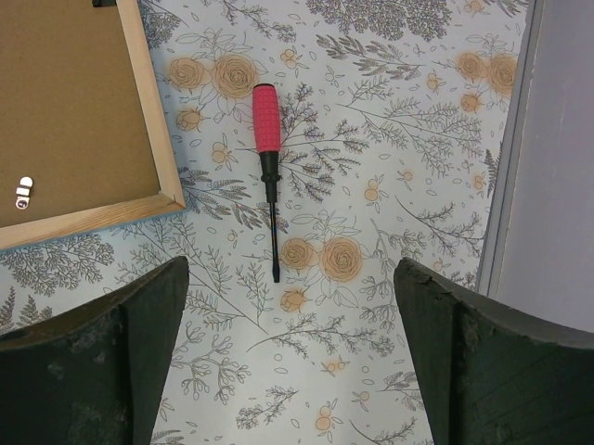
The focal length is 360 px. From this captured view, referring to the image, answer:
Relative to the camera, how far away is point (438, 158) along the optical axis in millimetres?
351

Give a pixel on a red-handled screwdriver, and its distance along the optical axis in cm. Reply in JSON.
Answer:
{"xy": [266, 120], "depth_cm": 29.1}

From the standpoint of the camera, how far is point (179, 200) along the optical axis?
0.272m

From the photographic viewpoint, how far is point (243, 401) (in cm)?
29.2

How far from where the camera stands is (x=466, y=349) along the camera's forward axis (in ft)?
0.291

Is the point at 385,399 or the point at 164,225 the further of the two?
the point at 385,399

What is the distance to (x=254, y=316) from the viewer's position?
0.981 feet

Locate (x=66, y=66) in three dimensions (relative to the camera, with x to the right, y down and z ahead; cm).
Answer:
(-17.7, -12.2, 27.8)

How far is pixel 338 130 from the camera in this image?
1.076 feet

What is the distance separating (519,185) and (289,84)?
25.7 centimetres

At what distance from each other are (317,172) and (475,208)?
16.5 centimetres

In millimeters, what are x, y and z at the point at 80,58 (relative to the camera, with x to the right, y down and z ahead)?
(-168, -129, 280)

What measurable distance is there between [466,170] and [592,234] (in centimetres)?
11.9

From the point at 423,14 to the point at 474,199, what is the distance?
19.2cm

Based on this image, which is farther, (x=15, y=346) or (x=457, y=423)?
(x=457, y=423)

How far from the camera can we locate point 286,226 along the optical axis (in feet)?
1.018

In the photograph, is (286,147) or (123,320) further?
(286,147)

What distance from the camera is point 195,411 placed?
283mm
